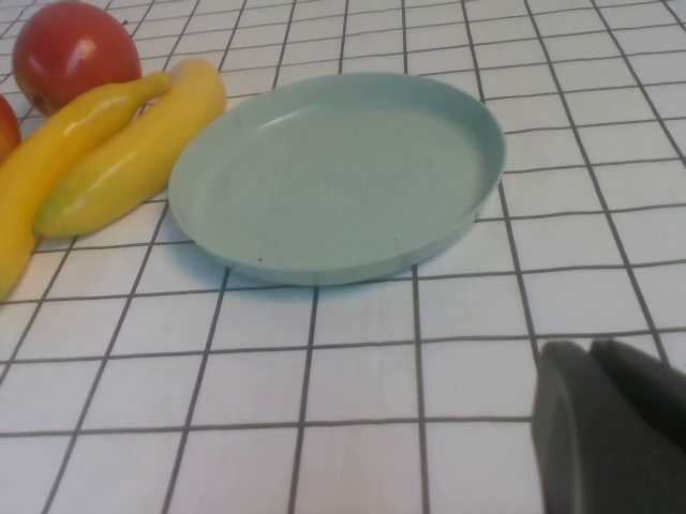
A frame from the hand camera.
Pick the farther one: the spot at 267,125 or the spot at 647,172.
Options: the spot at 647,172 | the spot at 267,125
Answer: the spot at 267,125
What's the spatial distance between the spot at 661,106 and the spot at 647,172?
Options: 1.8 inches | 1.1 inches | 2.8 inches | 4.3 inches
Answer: 2.8 inches
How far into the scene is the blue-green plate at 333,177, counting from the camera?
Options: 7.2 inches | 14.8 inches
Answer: 14.8 inches
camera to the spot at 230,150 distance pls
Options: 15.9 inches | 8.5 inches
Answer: 15.9 inches
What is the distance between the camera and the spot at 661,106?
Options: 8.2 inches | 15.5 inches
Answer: 15.5 inches
